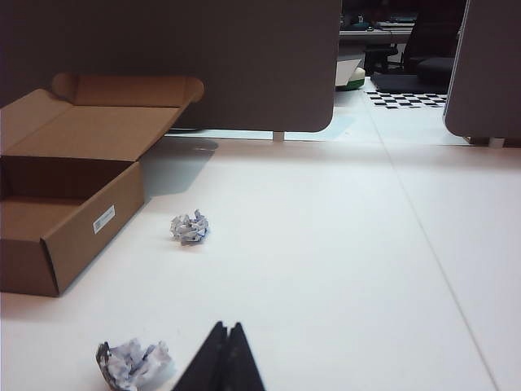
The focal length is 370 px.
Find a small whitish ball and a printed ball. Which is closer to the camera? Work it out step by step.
Small whitish ball: pixel (189, 227), depth: about 40.9 cm
Printed ball: pixel (135, 363), depth: about 26.1 cm
Depths: 26.1 < 40.9
Closer to the camera: printed ball
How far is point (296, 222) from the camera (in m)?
0.45
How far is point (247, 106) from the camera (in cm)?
69.7
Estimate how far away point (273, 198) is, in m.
0.51
